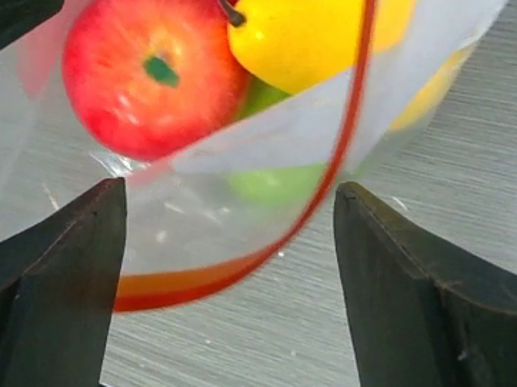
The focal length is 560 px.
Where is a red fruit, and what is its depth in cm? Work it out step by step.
Pixel: (153, 77)
Opposite edges: (71, 103), (226, 26)
Span in pixels = sqrt((226 - 71)^2 + (103 - 26)^2) = 173 px
Physical span: about 6.6 cm
Distance = focal length * physical span / span in pixels = 560 * 6.6 / 173 = 21.4 cm
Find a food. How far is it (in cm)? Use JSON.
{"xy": [293, 37], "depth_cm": 19.9}
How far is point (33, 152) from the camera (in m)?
0.392
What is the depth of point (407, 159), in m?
0.310
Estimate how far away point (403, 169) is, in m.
0.311
